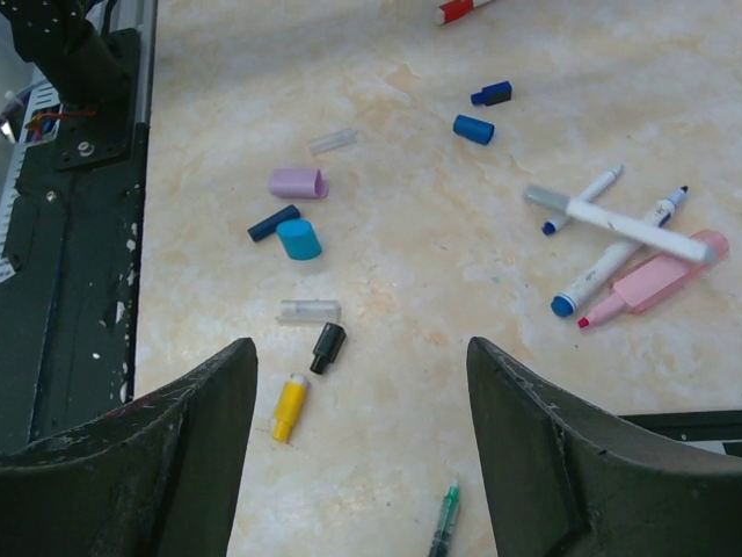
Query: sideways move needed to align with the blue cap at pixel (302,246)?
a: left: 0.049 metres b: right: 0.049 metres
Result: a
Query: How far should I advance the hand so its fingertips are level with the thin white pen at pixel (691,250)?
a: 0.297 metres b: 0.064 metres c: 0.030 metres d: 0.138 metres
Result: d
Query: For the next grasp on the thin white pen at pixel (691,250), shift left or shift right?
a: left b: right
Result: b
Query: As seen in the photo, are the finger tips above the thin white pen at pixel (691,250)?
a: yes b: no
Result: b
